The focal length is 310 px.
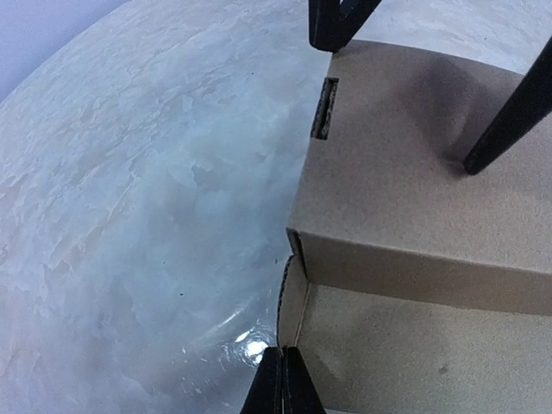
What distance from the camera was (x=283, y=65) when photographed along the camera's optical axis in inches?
7.46

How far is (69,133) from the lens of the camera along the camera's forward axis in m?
0.196

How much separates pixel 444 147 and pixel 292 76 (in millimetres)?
126

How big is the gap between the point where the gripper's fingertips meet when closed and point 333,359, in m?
0.024

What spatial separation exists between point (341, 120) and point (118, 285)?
0.124 metres

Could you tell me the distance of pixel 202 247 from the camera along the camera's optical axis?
0.136 meters

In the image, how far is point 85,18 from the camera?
0.308 metres

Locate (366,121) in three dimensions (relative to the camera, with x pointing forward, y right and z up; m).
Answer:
(0.092, 0.029, 0.028)

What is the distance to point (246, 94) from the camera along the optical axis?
0.591 ft

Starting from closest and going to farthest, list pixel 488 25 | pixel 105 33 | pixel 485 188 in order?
1. pixel 485 188
2. pixel 488 25
3. pixel 105 33

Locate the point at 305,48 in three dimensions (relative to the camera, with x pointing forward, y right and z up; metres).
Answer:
(0.197, 0.021, 0.113)

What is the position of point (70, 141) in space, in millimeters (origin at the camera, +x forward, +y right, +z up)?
(191, -157, 51)

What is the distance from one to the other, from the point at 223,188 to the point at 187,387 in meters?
0.094

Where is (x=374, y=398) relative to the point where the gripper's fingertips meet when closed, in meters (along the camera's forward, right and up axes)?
(0.001, 0.036, -0.021)

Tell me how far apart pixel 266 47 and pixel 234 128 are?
82 mm

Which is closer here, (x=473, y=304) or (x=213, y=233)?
(x=473, y=304)

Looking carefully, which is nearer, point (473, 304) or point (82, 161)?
point (473, 304)

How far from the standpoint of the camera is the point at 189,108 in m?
0.182

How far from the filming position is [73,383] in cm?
11.0

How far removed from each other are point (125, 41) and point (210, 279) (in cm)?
26.8

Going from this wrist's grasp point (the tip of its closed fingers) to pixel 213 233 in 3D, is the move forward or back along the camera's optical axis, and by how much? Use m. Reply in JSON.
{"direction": "forward", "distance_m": 0.044}

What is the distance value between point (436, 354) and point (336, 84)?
108mm

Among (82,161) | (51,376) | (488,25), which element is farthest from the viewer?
(488,25)

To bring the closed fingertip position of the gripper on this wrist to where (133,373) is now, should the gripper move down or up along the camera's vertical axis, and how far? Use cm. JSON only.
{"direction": "down", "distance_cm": 2.3}

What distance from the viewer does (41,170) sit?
0.599 ft

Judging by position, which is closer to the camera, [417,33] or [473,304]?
[473,304]

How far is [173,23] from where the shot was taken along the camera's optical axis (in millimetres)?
252
